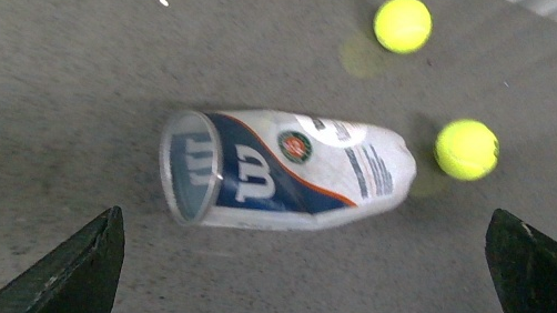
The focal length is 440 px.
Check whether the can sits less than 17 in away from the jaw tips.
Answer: yes
